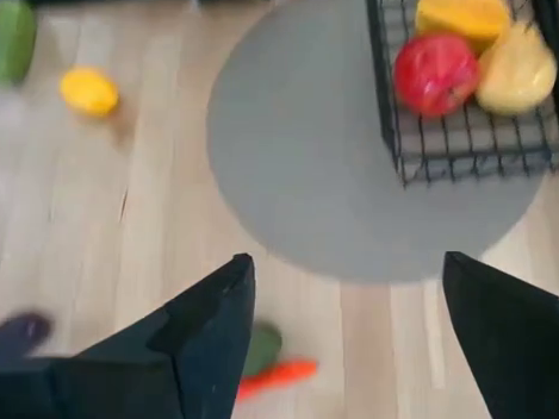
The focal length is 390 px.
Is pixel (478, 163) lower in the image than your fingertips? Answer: No.
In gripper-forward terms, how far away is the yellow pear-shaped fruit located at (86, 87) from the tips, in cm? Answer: 35.2 centimetres.
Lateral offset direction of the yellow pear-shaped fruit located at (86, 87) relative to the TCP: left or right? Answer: Left.
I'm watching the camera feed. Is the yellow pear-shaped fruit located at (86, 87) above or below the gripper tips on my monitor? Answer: Above.
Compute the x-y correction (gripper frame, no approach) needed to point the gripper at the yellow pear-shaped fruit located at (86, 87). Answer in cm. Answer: 26.7 centimetres to the left / 3.2 centimetres up.
